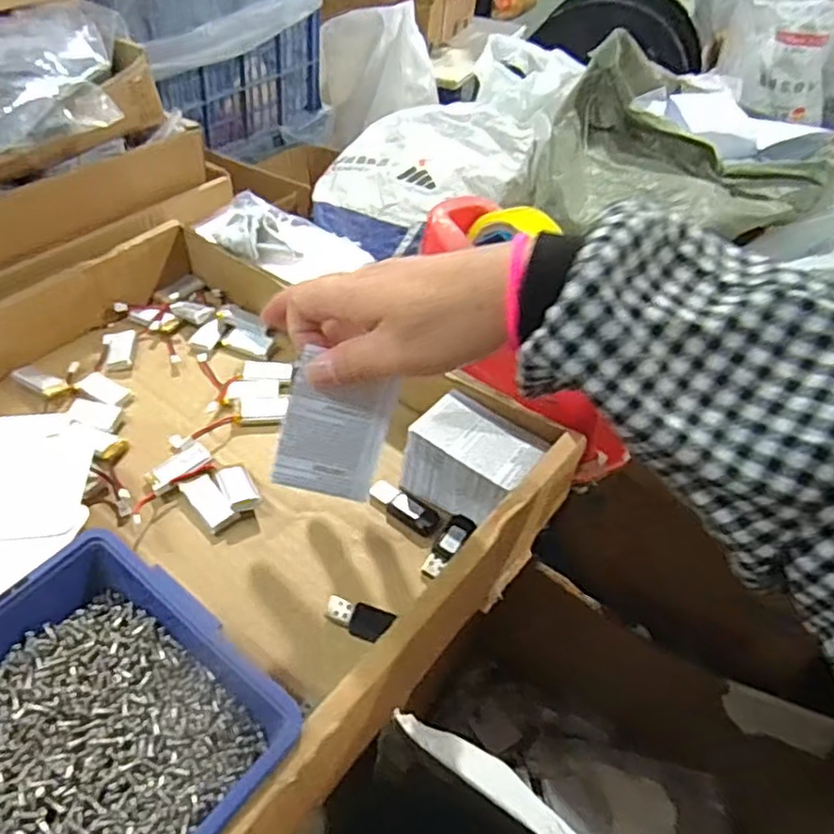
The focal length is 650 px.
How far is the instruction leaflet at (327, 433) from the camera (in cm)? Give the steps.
Edge pixels: (318, 349), (277, 485)
True size ~ 7.2 cm
Size in pixels = sqrt((318 - 277)**2 + (485 - 349)**2) = 142 px
Depth = focal length * true size / size in pixels = 650 * 7.2 / 142 = 33.0 cm
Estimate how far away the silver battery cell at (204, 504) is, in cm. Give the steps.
Edge pixels: (190, 479), (227, 527)
True size ~ 3.7 cm
Size in pixels = sqrt((227 - 190)**2 + (527 - 479)**2) = 61 px
Depth = focal length * true size / size in pixels = 650 * 3.7 / 61 = 39.4 cm
